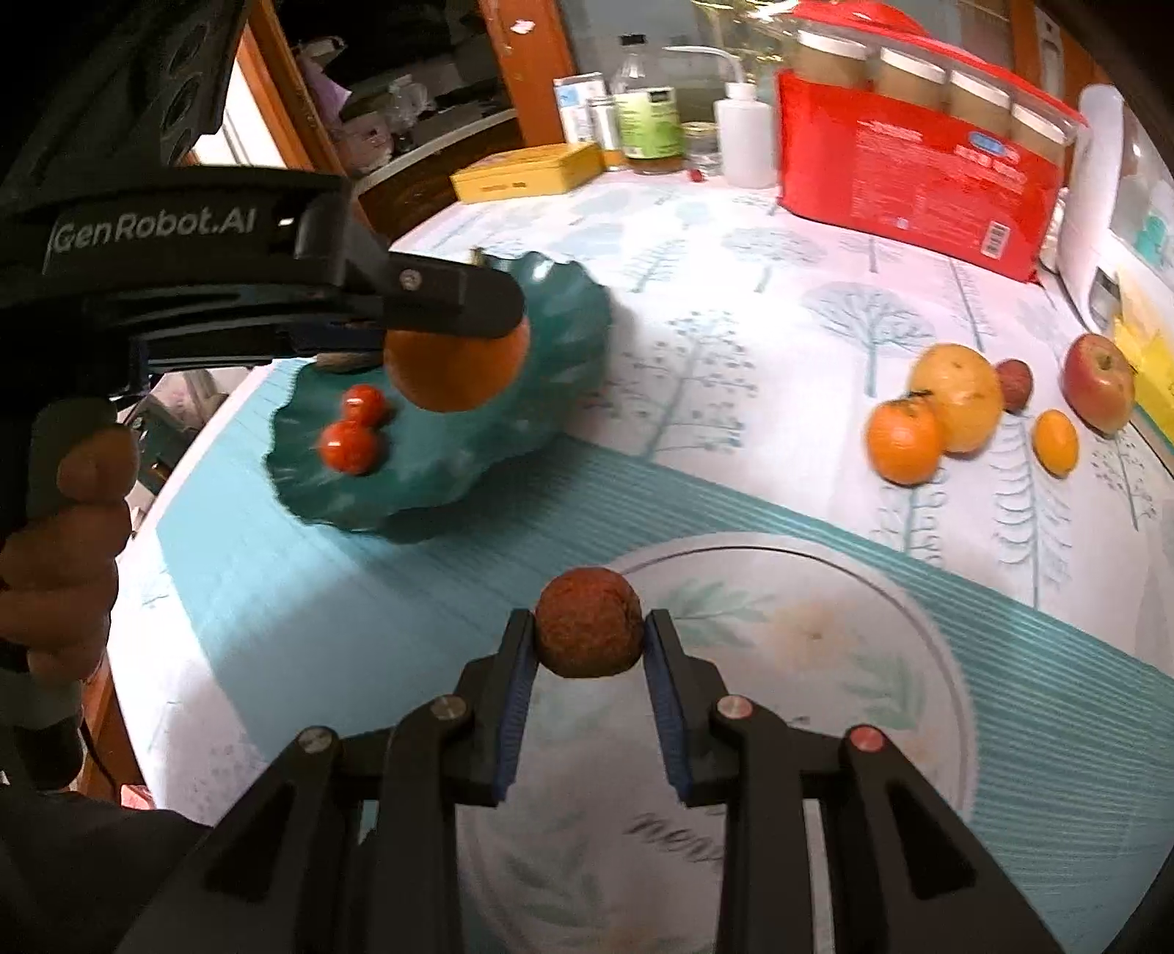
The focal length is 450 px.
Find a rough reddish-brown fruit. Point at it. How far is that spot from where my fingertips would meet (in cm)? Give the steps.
Where the fingertips would meet: at (593, 629), depth ≈ 12.9 cm
Rough reddish-brown fruit: at (588, 614), depth ≈ 10.1 cm
Ahead = object depth - fingertip depth = 10.1 - 12.9 = -2.8 cm
Right of the fingertips ≈ -0.1 cm
Down from the fingertips ≈ -1.2 cm
Straight-line distance = √(ahead² + right² + down²) = √((-2.8)² + (-0.1)² + (-1.2)²) = 3.0 cm
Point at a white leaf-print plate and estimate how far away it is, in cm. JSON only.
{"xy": [593, 856], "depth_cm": 12.1}
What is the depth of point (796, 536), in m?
0.17
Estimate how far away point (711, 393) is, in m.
0.22
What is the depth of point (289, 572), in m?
0.21
